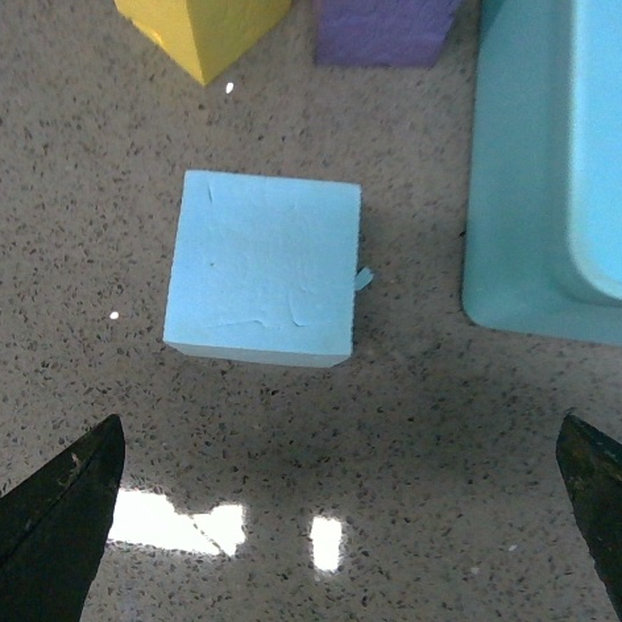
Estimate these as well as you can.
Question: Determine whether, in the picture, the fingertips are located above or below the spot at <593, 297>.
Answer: below

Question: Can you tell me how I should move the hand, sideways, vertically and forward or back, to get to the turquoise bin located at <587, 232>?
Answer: right: 6.4 centimeters, up: 2.3 centimeters, forward: 4.3 centimeters

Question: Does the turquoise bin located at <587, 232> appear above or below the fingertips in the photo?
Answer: above

